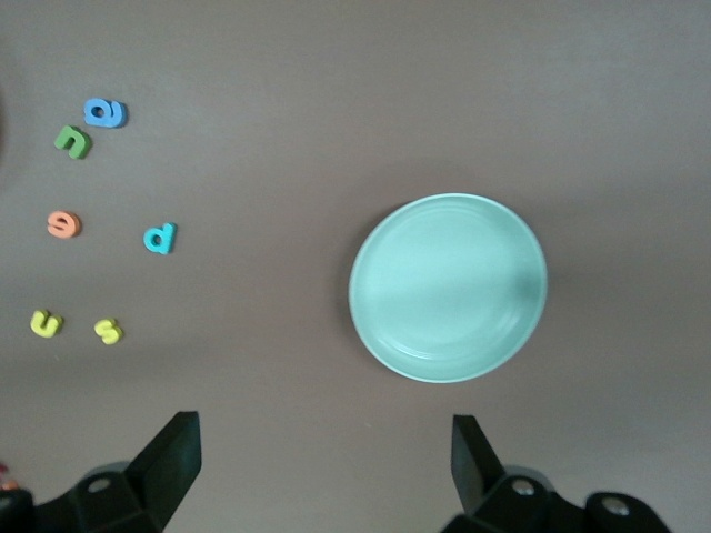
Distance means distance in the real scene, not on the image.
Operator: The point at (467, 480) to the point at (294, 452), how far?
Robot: ~41.3 centimeters.
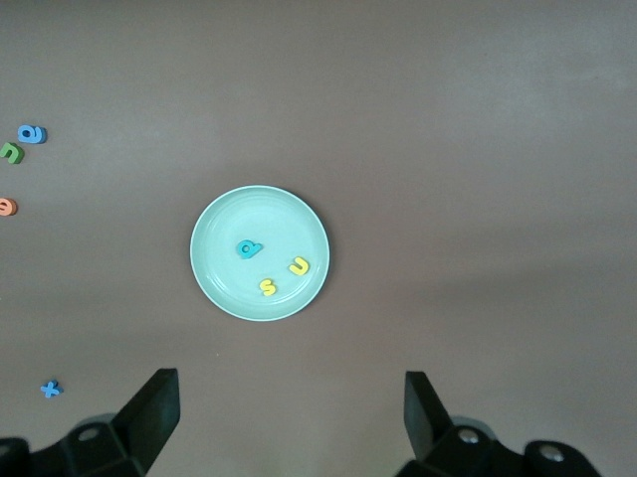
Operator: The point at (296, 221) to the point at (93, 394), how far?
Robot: ~44.4 centimeters.
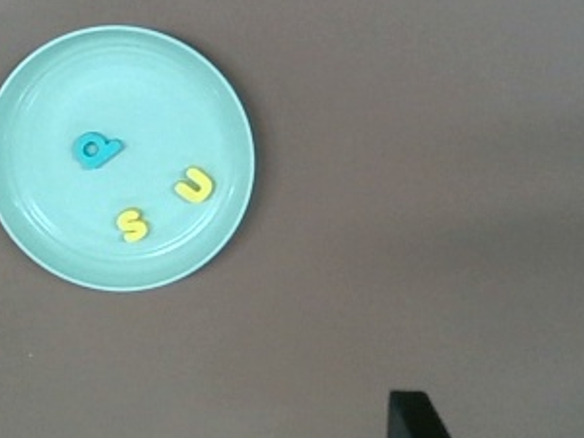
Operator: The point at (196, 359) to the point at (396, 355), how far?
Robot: ~16.0 centimeters.
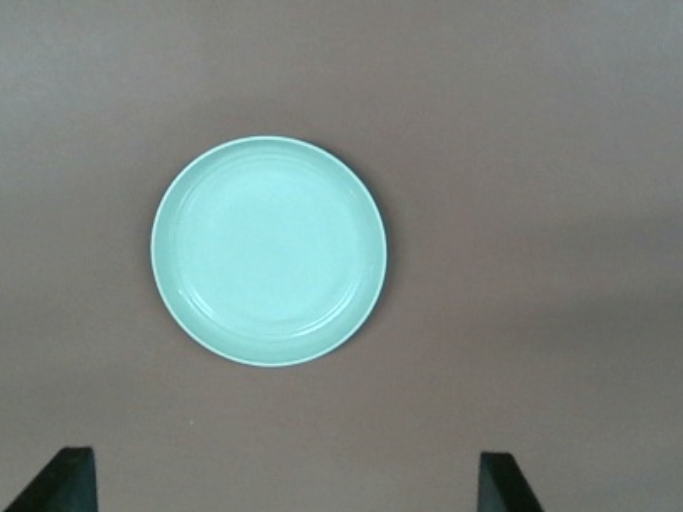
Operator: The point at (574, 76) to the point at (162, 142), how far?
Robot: ~35.2 centimeters.
